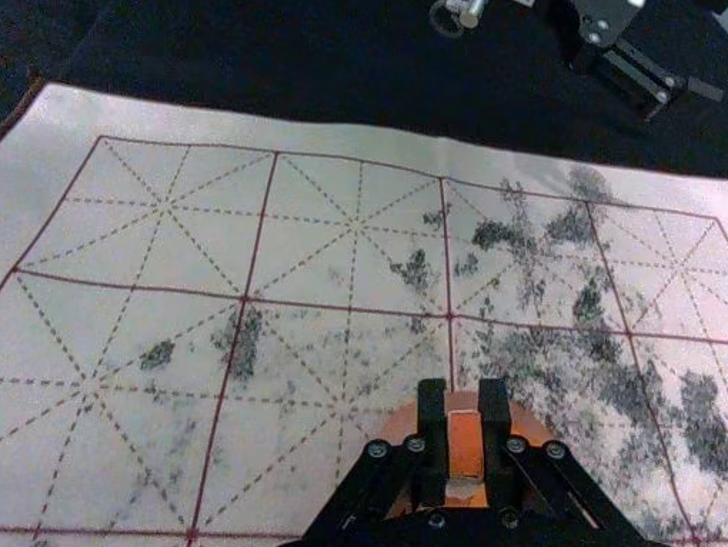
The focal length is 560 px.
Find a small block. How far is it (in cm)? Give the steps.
Position in the image: (466, 443)
Edges: (465, 409), (465, 477)
Size in pixels = 477 - 409 = 68 px
Physical size: about 1.7 cm
Distance from the camera = focal length * physical size / size in pixels = 560 * 1.7 / 68 = 14.0 cm
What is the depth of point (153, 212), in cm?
28.6
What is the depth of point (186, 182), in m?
0.303
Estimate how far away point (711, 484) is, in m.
0.251
